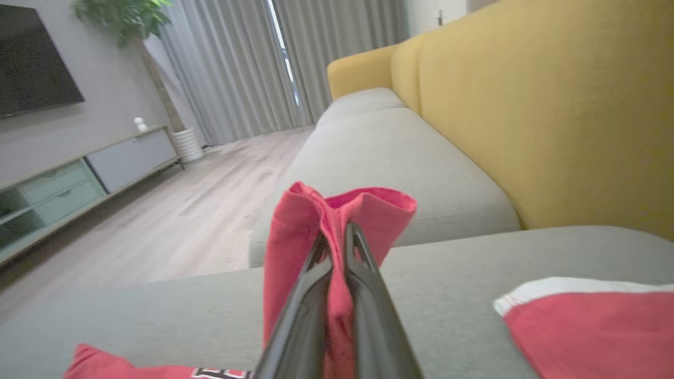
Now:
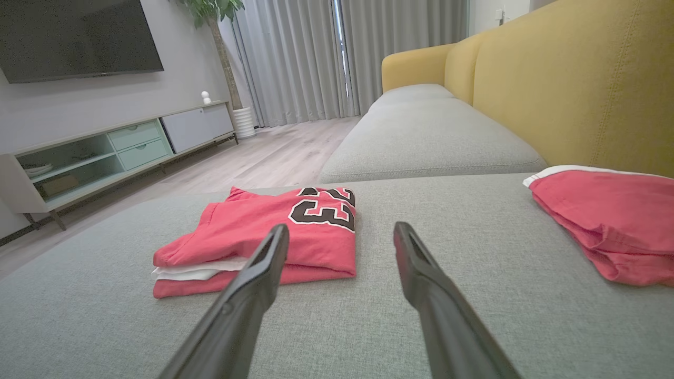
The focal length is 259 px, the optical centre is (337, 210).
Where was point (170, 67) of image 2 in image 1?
[93, 95]
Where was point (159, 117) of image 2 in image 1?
[83, 155]
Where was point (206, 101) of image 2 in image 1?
[141, 128]
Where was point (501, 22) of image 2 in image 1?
[440, 21]
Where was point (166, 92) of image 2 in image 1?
[91, 124]
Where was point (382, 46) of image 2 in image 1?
[326, 48]
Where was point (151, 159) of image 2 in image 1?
[79, 206]
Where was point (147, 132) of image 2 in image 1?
[70, 176]
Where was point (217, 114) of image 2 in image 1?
[155, 141]
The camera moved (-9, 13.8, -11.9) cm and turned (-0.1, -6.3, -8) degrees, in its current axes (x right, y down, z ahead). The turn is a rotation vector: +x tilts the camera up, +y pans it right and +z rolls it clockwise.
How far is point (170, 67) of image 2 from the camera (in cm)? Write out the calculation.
Match in image 1: (93, 95)
Lens distortion: too large to triangulate
Depth ≈ 259.0 cm
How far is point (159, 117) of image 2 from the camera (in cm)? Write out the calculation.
Match in image 1: (83, 155)
Lens distortion: too large to triangulate
Depth ≈ 208.5 cm
